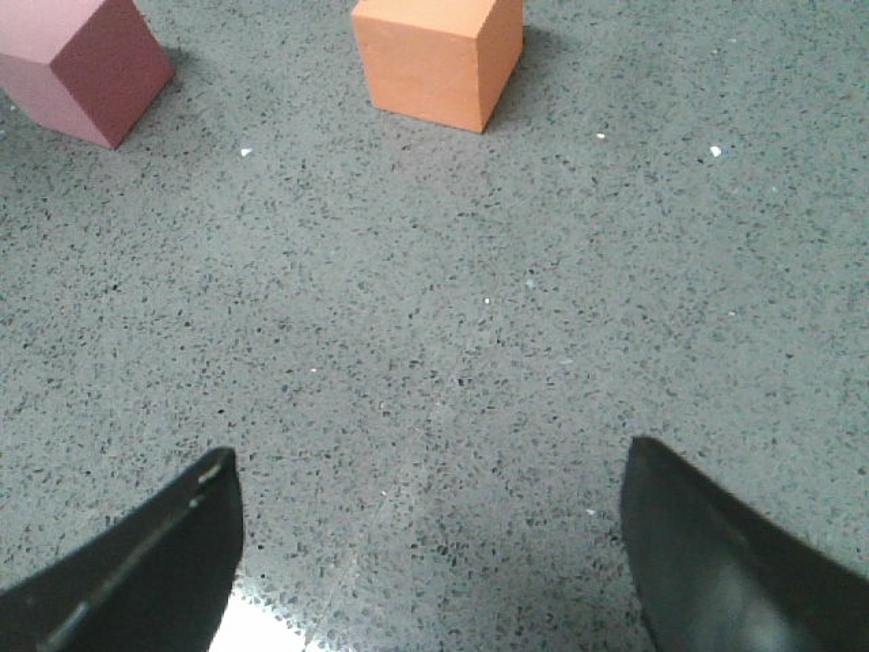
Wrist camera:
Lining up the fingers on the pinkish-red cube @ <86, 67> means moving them 17 cm left and 7 cm up.
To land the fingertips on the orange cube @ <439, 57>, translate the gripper 0 cm left, 7 cm up and 23 cm forward.
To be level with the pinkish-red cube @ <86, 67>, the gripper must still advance 25 cm.
